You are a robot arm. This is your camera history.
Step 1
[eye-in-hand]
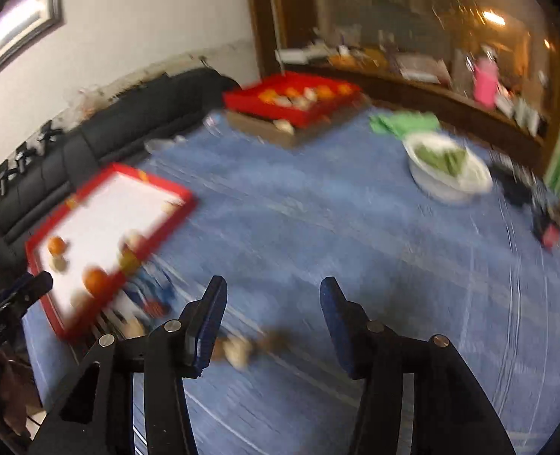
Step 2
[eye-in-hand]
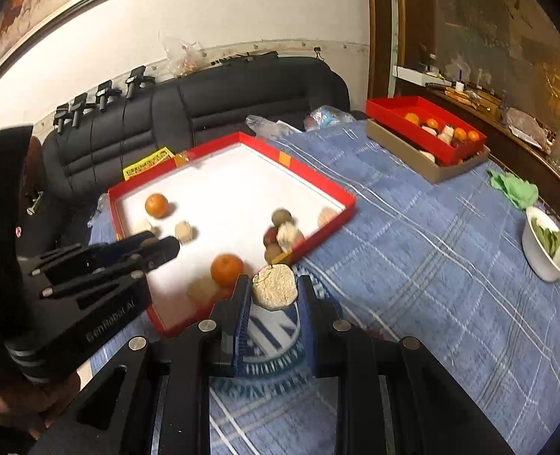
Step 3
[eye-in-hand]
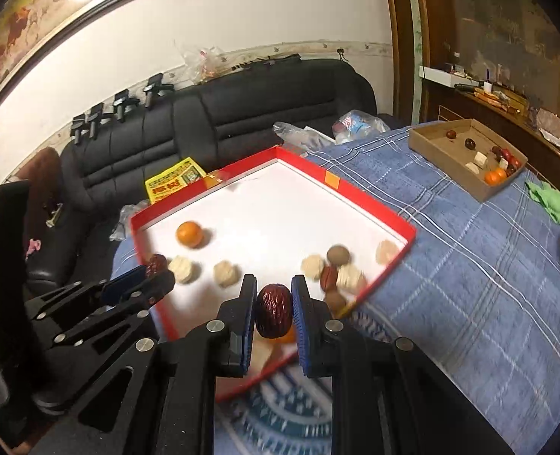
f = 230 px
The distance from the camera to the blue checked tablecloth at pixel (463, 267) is 207 mm.
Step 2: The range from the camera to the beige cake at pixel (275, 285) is 118 mm.
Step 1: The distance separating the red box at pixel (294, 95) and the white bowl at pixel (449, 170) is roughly 348 mm.
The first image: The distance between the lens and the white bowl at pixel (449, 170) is 265 mm.
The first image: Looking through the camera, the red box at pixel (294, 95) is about 447 mm away.
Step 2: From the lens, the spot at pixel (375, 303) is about 206 mm away.
